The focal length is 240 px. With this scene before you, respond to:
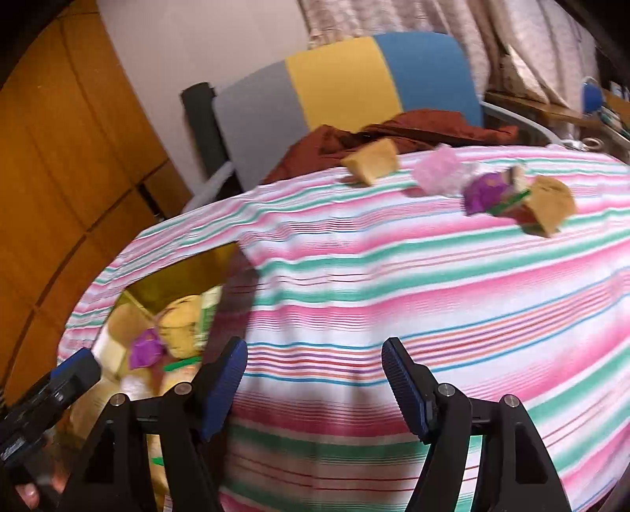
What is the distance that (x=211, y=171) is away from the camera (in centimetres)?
108.9

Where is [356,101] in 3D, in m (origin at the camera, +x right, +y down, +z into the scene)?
(0.165, -0.674, 0.750)

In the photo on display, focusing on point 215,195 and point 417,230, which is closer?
point 417,230

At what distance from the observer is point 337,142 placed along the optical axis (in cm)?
57.1

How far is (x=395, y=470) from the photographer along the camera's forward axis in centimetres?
10.7

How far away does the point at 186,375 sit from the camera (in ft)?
0.620

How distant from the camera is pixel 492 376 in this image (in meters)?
0.121

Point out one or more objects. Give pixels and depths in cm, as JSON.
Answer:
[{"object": "tan block", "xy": [371, 161], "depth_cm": 32.7}, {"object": "striped tabletop", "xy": [394, 283], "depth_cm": 21.0}]

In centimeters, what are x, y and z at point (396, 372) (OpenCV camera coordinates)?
(3.5, 4.1, 9.2)

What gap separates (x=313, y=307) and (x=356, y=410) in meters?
0.101

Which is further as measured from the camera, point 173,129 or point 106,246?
point 173,129

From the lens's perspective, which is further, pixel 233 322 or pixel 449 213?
pixel 449 213

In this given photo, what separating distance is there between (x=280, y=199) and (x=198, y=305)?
24.8cm

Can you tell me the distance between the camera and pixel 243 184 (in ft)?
3.356

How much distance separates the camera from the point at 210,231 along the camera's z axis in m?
0.436

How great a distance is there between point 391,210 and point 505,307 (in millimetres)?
184

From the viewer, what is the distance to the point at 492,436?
0.170ft

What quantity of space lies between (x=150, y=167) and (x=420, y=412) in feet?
4.917
